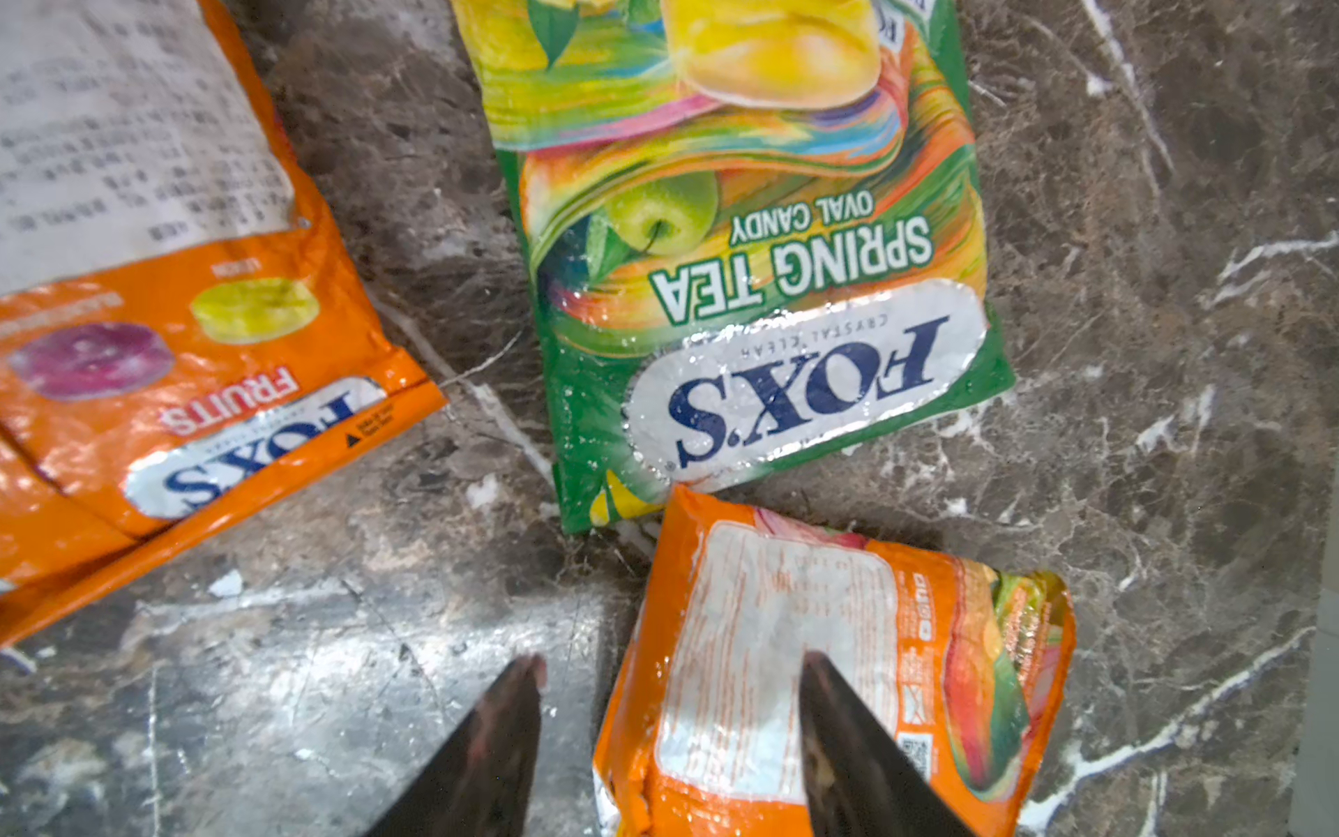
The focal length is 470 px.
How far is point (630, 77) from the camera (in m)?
0.095
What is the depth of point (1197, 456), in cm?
19.2
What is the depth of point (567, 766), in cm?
13.8
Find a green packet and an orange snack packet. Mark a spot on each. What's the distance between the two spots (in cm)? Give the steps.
Green packet: at (736, 149), depth ≈ 10.0 cm
Orange snack packet: at (946, 637), depth ≈ 13.2 cm
Difference across the image ≈ 12.8 cm
Depth difference = 13.2 - 10.0 = 3.2 cm
Total distance = √(difference across the image² + depth difference²) = √(12.8² + 3.2²) = 13.2 cm
